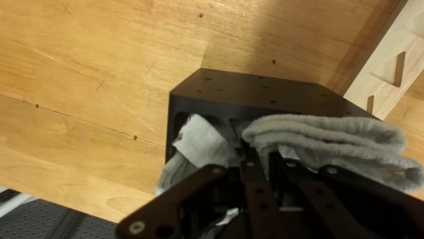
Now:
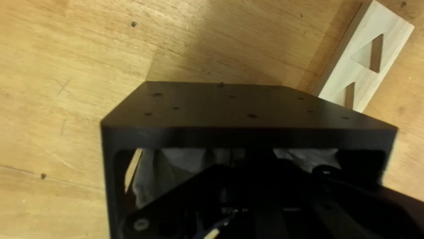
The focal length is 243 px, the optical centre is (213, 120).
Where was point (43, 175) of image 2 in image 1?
[135, 137]
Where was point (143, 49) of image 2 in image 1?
[208, 35]
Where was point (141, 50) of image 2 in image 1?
[207, 36]
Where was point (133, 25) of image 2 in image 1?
[200, 16]
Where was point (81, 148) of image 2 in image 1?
[161, 116]
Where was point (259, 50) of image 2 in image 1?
[308, 29]
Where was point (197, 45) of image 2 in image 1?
[252, 28]
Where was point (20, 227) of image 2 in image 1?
[119, 175]
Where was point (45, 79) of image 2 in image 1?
[137, 63]
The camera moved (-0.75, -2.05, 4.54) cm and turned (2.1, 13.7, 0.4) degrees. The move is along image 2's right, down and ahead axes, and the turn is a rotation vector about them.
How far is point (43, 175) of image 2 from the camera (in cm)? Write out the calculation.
Same point in image 1: (135, 137)
Lens distortion: small
Corrected for the turn = (135, 137) rotated by (-2.1, -13.7, -0.4) degrees = (64, 149)
Parallax in y = 149 - 175 = -26 px
Pixels from centre = 149 - 120 = 29 px
Depth = (focal length * move down - pixels from centre * move ahead) / parallax = (243 * (-2.05) - 29 * 4.54) / (-26) = (-498.15 - 131.66) / (-26) = -629.81 / (-26) = 24.2 cm
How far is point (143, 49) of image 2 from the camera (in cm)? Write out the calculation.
Same point in image 1: (208, 35)
Lens distortion: small
Corrected for the turn = (208, 35) rotated by (-2.1, -13.7, -0.4) degrees = (148, 42)
Parallax in y = 42 - 49 = -7 px, too small to triangulate
Depth: about 21.5 cm
